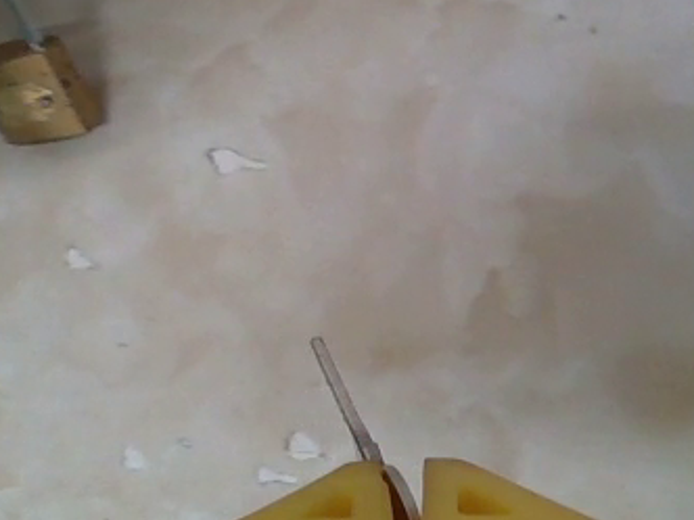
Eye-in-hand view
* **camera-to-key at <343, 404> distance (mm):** 191
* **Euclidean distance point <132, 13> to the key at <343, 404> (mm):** 122
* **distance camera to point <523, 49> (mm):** 181
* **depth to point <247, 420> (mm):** 201
